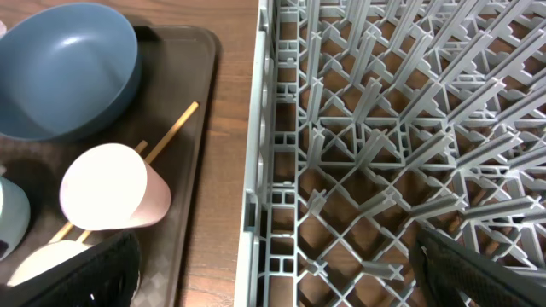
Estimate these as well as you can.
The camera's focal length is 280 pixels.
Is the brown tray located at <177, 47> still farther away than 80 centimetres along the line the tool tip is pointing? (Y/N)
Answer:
N.
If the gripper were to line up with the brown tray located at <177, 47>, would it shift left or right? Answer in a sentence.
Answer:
Aligning the TCP with the brown tray located at <177, 47> requires a shift to the left.
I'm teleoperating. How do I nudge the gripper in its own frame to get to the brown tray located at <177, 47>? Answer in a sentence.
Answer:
In the end effector's own frame, reaching the brown tray located at <177, 47> takes a move of 13.5 centimetres to the left, 4.4 centimetres up and 34.7 centimetres forward.
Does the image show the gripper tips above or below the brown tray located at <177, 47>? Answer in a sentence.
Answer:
In the image, the gripper tips are below the brown tray located at <177, 47>.
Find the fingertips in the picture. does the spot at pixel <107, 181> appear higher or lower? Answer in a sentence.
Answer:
The spot at pixel <107, 181> is higher in the picture.
